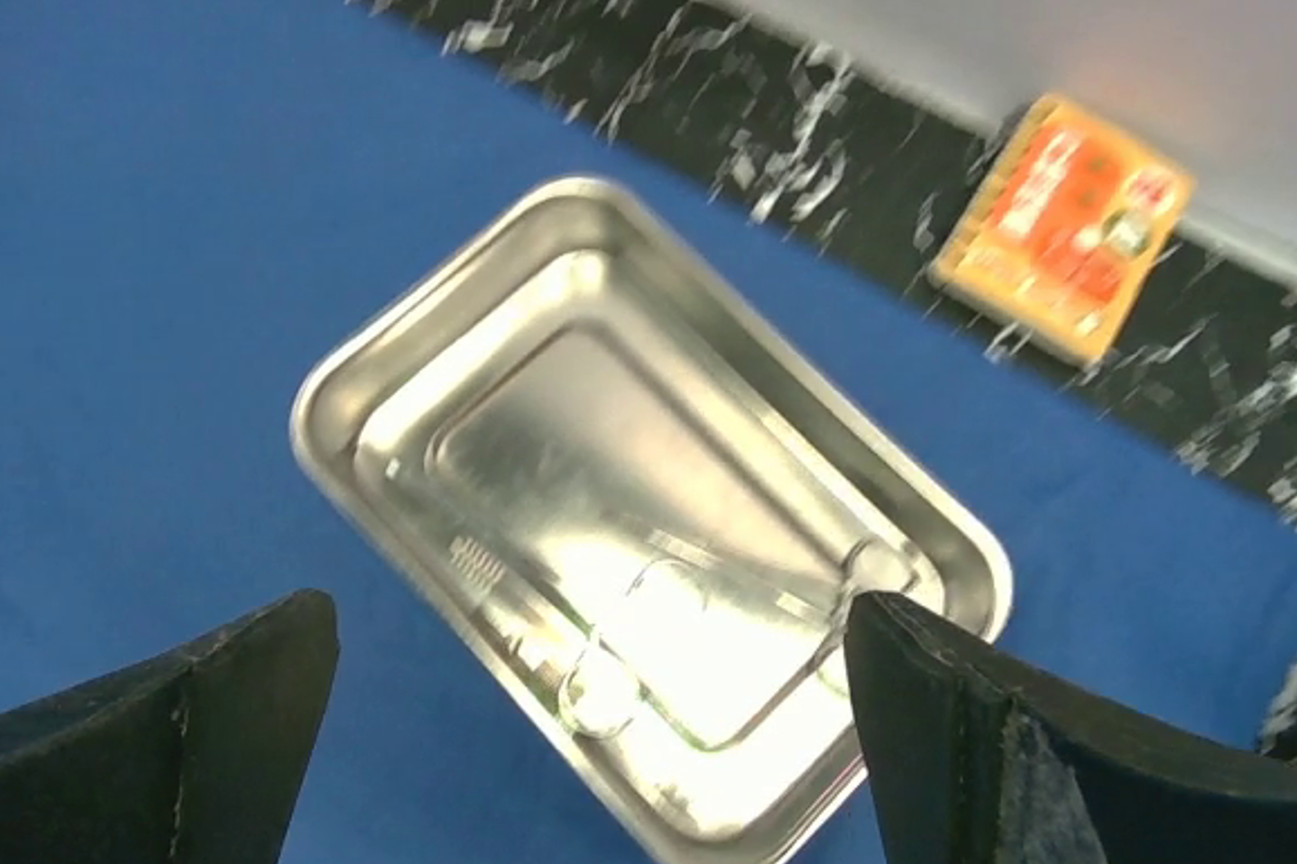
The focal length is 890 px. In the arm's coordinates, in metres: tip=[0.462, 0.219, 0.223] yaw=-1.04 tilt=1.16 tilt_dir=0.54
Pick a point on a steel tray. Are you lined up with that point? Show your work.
Steel tray: pixel (618, 481)
Going straight down, the gripper lands at: (617, 692)
Offset right in the picture ≈ 0.000 m
Offset up in the picture ≈ 0.085 m
Picture right, in the arm's axes = (cos(yaw), sin(yaw)) = (cos(-1.04), sin(-1.04)) = (0.506, -0.862)
Picture up, in the arm's axes = (-sin(yaw), cos(yaw)) = (0.862, 0.506)
Move = offset right × picture right + offset up × picture up = 0.000 × (0.506, -0.862) + 0.085 × (0.862, 0.506) = (0.073, 0.043) m
Goal = tip + move = (0.462, 0.219) + (0.073, 0.043) = (0.535, 0.262) m
Distance to move = √(0.073² + 0.043²) = 0.085 m
Lined up (within 0.02 m)? 0.085 ≥ 0.02, so no
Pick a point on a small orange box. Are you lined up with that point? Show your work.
Small orange box: pixel (1062, 234)
Going straight down, the gripper lands at: (617, 692)
Offset right in the picture ≈ 0.195 m
Offset up in the picture ≈ 0.193 m
Picture right, in the arm's axes = (cos(yaw), sin(yaw)) = (cos(-1.04), sin(-1.04)) = (0.506, -0.862)
Picture up, in the arm's axes = (-sin(yaw), cos(yaw)) = (0.862, 0.506)
Move = offset right × picture right + offset up × picture up = 0.195 × (0.506, -0.862) + 0.193 × (0.862, 0.506) = (0.265, -0.070) m
Goal = tip + move = (0.462, 0.219) + (0.265, -0.070) = (0.727, 0.149) m
Distance to move = √(0.265² + (-0.070)²) = 0.274 m
Lined up (within 0.02 m)? 0.274 ≥ 0.02, so no
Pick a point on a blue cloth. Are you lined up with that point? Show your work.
Blue cloth: pixel (189, 162)
Going straight down, the gripper lands at: (617, 692)
Offset right in the picture ≈ -0.191 m
Offset up in the picture ≈ 0.234 m
Picture right, in the arm's axes = (cos(yaw), sin(yaw)) = (cos(-1.04), sin(-1.04)) = (0.506, -0.862)
Picture up, in the arm's axes = (-sin(yaw), cos(yaw)) = (0.862, 0.506)
Move = offset right × picture right + offset up × picture up = -0.191 × (0.506, -0.862) + 0.234 × (0.862, 0.506) = (0.105, 0.283) m
Goal = tip + move = (0.462, 0.219) + (0.105, 0.283) = (0.567, 0.502) m
Distance to move = √(0.105² + 0.283²) = 0.302 m
Lined up (within 0.02 m)? 0.302 ≥ 0.02, so no
